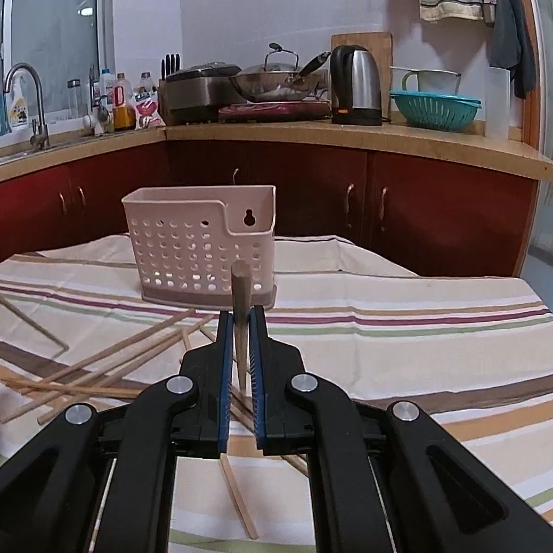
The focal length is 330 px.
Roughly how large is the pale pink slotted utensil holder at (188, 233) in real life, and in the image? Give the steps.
Actual size ≈ 15.6 cm
Edge pixels: (198, 186), (201, 308)
Size in the image = √((201 - 198)² + (308 - 186)²) = 122 px
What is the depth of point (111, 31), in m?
1.326
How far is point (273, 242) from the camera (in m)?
0.377
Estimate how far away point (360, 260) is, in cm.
53.8
